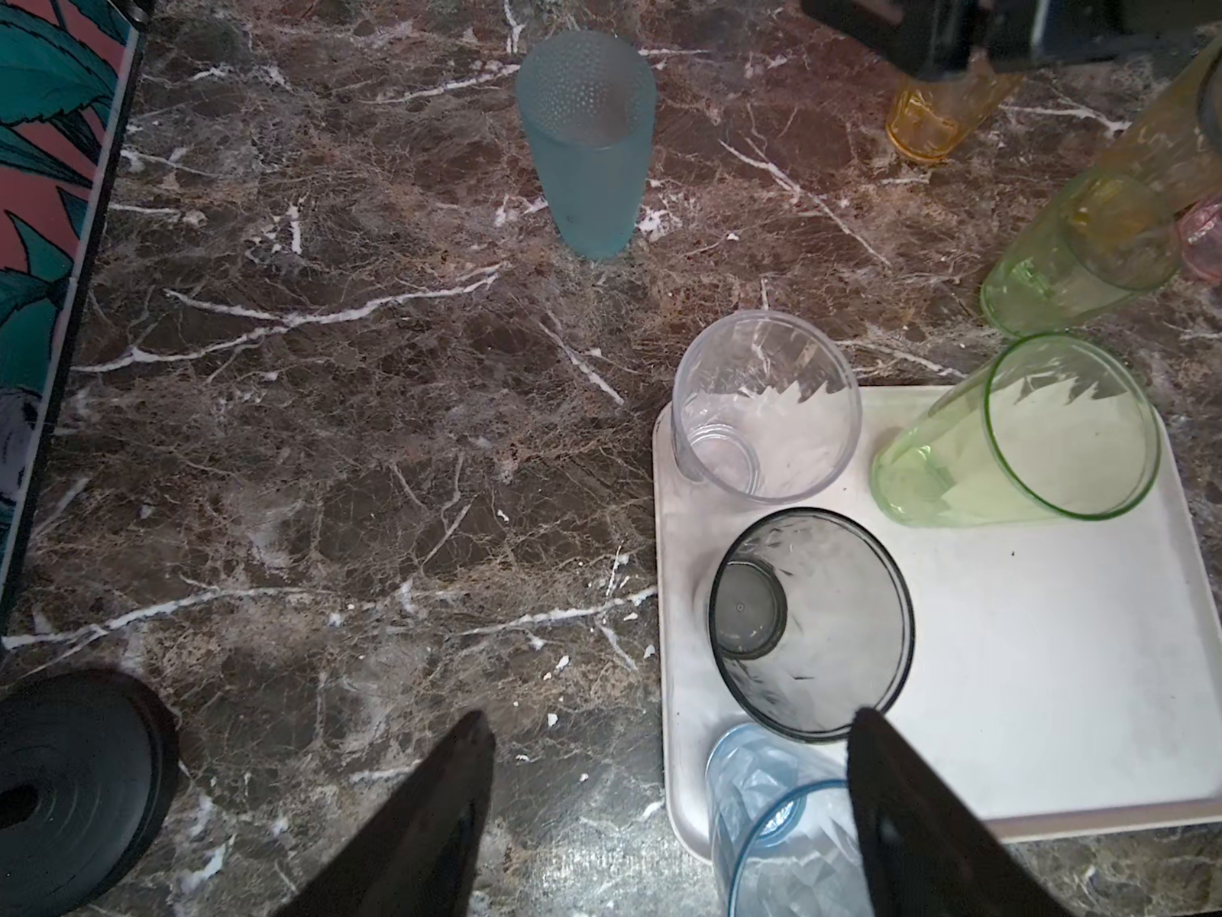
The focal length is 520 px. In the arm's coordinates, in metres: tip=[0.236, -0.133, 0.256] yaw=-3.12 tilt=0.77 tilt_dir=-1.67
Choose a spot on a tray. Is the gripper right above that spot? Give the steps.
Tray: pixel (1070, 708)
Going straight down, the gripper lands at: (626, 646)
Error right in the image ≈ 0.290 m
Error up in the image ≈ -0.039 m
Image right, in the arm's axes = (cos(yaw), sin(yaw)) = (cos(-3.12), sin(-3.12)) = (-1.000, -0.022)
Image up, in the arm's axes = (-sin(yaw), cos(yaw)) = (0.022, -1.000)
Move = error right · image right + error up · image up = 0.290 · (-1.000, -0.022) + (-0.039) · (0.022, -1.000) = (-0.291, 0.033) m
Target = tip + move = (0.236, -0.133) + (-0.291, 0.033) = (-0.055, -0.100) m
Length of the move = √((-0.291)² + 0.033²) = 0.293 m
Lined up (within 0.02 m)? 0.293 ≥ 0.02, so no
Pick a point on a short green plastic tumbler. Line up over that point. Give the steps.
Short green plastic tumbler: pixel (586, 81)
Going straight down, the gripper lands at: (626, 646)
Error right in the image ≈ -0.032 m
Error up in the image ≈ 0.295 m
Image right, in the arm's axes = (cos(yaw), sin(yaw)) = (cos(-3.12), sin(-3.12)) = (-1.000, -0.022)
Image up, in the arm's axes = (-sin(yaw), cos(yaw)) = (0.022, -1.000)
Move = error right · image right + error up · image up = -0.032 · (-1.000, -0.022) + 0.295 · (0.022, -1.000) = (0.038, -0.294) m
Target = tip + move = (0.236, -0.133) + (0.038, -0.294) = (0.274, -0.427) m
Length of the move = √(0.038² + (-0.294)²) = 0.296 m
Lined up before the move (within 0.02 m)? 0.296 ≥ 0.02, so no
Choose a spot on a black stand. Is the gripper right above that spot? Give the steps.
Black stand: pixel (62, 769)
Going straight down, the gripper lands at: (626, 646)
Error right in the image ≈ -0.298 m
Error up in the image ≈ -0.054 m
Image right, in the arm's axes = (cos(yaw), sin(yaw)) = (cos(-3.12), sin(-3.12)) = (-1.000, -0.022)
Image up, in the arm's axes = (-sin(yaw), cos(yaw)) = (0.022, -1.000)
Move = error right · image right + error up · image up = -0.298 · (-1.000, -0.022) + (-0.054) · (0.022, -1.000) = (0.297, 0.061) m
Target = tip + move = (0.236, -0.133) + (0.297, 0.061) = (0.533, -0.072) m
Length of the move = √(0.297² + 0.061²) = 0.303 m
Lined up (within 0.02 m)? 0.303 ≥ 0.02, so no
